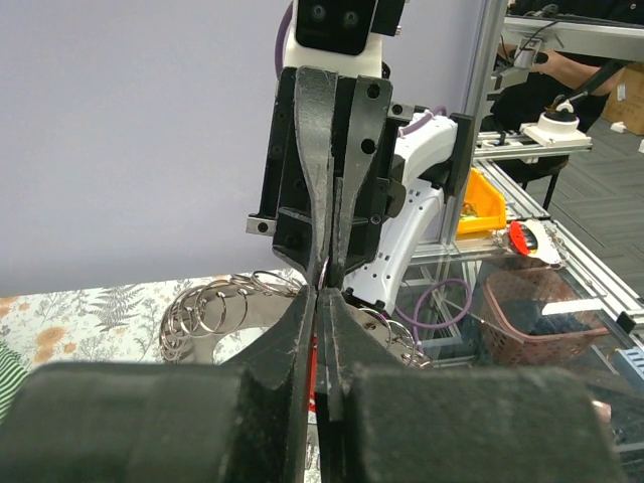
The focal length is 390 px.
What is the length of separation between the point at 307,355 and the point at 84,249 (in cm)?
84.1

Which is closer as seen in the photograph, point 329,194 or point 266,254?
point 329,194

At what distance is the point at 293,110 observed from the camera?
205mm

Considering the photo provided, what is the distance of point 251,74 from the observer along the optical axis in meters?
0.630

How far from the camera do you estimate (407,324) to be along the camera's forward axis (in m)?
0.681

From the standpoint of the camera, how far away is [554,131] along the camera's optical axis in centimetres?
123.8

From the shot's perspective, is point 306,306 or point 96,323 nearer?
point 306,306

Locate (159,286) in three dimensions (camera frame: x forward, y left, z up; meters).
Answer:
(0.775, 0.329, -0.078)

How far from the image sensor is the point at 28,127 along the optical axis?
63.1 centimetres

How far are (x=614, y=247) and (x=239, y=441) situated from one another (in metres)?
2.708

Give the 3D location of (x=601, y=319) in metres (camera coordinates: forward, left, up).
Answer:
(0.684, -0.490, -0.129)

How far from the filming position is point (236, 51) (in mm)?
608

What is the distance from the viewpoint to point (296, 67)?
207 mm

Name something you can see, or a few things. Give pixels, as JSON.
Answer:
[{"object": "rings", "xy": [213, 308]}]

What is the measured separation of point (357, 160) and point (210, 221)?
644mm

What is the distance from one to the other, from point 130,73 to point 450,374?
0.711m

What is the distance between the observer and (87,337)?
0.673 m

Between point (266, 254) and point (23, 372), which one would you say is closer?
point (23, 372)
